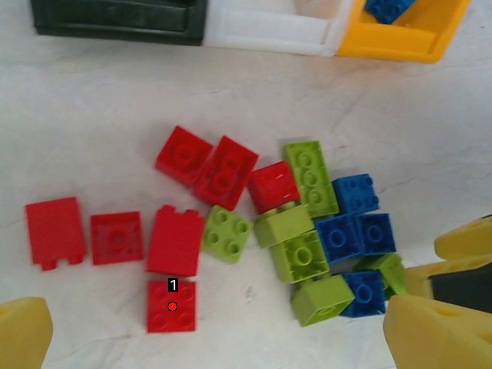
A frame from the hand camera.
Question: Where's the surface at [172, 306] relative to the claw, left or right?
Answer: Looks like left.

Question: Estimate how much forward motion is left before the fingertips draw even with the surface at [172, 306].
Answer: It's 90 millimeters.

